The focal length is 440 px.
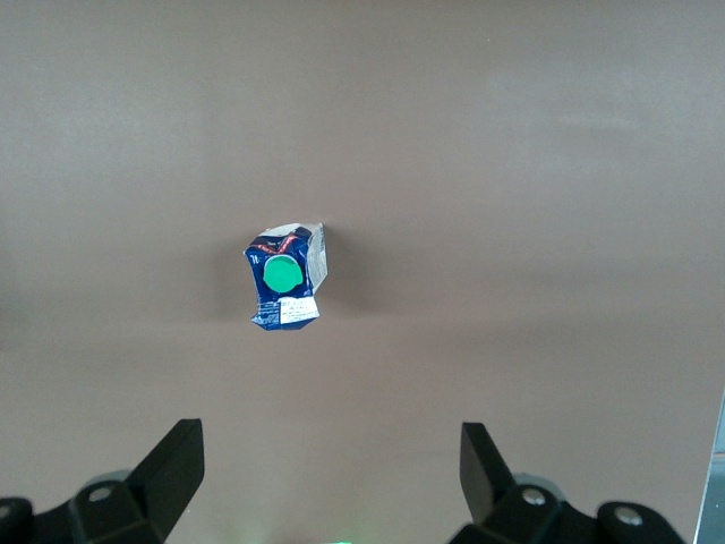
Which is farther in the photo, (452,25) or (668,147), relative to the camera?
(668,147)

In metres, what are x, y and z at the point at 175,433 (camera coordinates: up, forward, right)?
(-0.052, 0.141, -0.062)

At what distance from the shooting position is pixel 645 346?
2.096 ft

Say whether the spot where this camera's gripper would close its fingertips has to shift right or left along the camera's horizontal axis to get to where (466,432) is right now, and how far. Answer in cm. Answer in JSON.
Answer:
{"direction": "right", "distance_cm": 4.6}

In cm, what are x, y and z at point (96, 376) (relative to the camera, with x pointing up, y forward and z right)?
(-14.3, 60.2, -37.2)

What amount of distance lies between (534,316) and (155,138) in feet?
1.820

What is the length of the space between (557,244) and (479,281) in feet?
0.388

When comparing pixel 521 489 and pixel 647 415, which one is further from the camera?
pixel 647 415

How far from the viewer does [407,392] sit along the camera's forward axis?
633mm

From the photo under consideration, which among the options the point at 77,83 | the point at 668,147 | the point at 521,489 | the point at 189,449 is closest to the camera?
the point at 521,489

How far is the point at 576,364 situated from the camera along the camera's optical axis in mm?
639

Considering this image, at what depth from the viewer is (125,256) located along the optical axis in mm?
570

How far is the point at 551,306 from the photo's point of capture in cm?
61.8

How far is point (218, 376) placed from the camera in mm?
612

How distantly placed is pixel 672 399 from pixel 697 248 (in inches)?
9.13

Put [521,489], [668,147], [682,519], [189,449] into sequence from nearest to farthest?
1. [521,489]
2. [189,449]
3. [668,147]
4. [682,519]

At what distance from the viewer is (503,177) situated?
57.6 cm

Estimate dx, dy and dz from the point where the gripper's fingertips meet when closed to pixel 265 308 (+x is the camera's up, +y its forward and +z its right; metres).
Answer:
(0.028, 0.232, -0.079)

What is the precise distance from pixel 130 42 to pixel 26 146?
183 millimetres

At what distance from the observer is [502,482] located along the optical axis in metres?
0.115

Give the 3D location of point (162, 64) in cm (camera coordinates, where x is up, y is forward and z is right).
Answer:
(25.3, 52.4, -24.4)

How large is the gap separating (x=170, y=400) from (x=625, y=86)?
0.744 m

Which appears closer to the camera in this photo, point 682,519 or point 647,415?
point 647,415

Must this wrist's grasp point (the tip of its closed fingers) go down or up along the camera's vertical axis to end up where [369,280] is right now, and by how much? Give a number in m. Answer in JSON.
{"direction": "up", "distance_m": 0.051}

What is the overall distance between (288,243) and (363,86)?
0.252 metres

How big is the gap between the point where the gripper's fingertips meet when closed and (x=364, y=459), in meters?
0.536

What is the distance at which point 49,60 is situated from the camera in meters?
0.516
